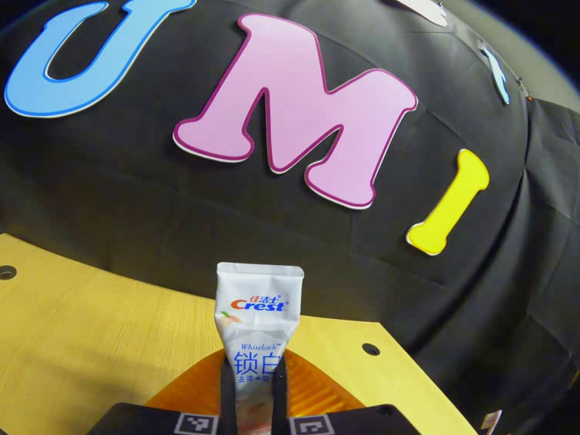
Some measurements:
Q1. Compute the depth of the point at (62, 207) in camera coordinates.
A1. 300 mm

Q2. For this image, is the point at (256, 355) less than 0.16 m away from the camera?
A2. yes

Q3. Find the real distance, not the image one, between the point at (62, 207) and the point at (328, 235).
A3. 505 mm

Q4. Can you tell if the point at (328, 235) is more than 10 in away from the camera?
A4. yes

